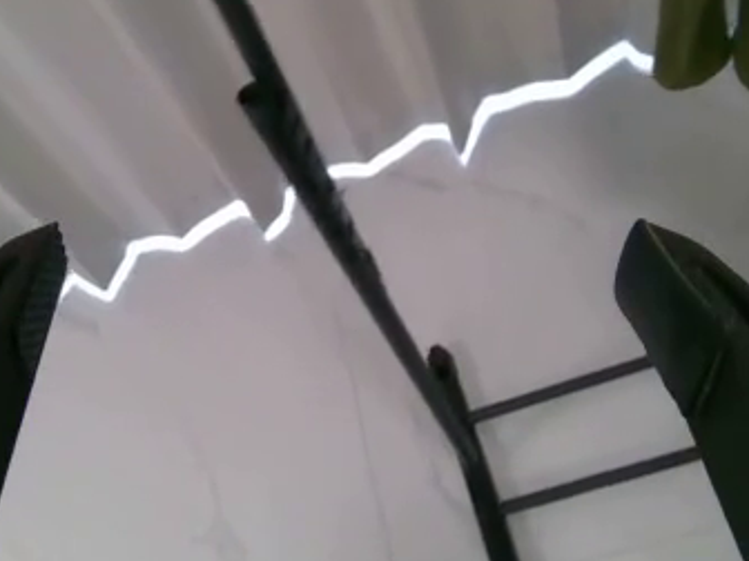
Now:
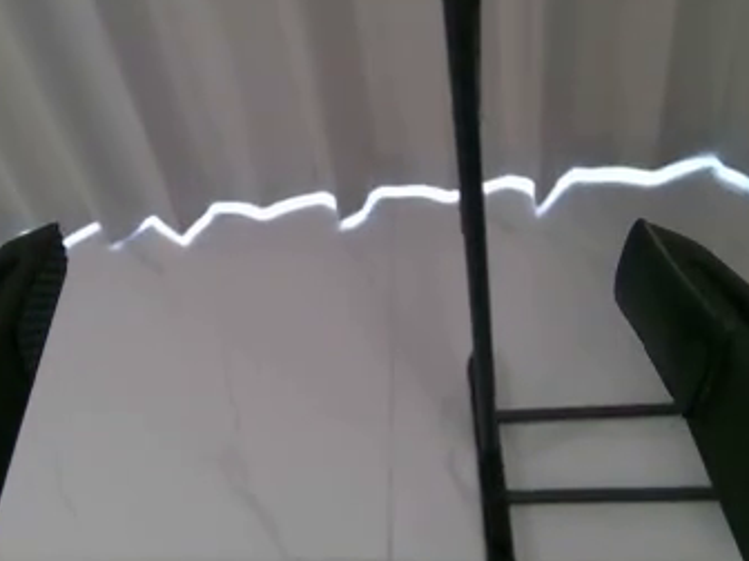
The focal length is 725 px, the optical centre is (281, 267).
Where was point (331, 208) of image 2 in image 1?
[248, 218]
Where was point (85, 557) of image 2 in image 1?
out of view
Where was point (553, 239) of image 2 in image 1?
[487, 186]
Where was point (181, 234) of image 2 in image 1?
[104, 289]
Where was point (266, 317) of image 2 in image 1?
[214, 358]
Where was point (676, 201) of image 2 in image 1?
[602, 104]
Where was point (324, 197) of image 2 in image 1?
[238, 207]
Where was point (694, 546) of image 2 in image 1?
[697, 515]
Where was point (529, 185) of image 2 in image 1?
[445, 132]
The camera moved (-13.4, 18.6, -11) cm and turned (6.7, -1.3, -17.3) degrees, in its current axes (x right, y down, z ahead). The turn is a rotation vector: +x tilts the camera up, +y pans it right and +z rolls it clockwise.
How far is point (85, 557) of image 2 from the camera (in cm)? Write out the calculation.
Same point in image 1: out of view, so can't triangulate
Depth: about 113.4 cm
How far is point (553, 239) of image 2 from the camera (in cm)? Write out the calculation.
Same point in image 1: (487, 186)
Lens distortion: small
Without the rotation = (487, 186) rotated by (-6.7, 1.3, 17.3) degrees = (507, 337)
Disparity in y = 337 - 239 = 98 px
Pixels from centre = 337 - 267 = 70 px
Depth = (focal length * move down - pixels from centre * move ahead) / disparity = (725 * 18.6 - 70 * (-11)) / 98 = (13485 - (-770)) / 98 = 14255 / 98 = 145.5 cm
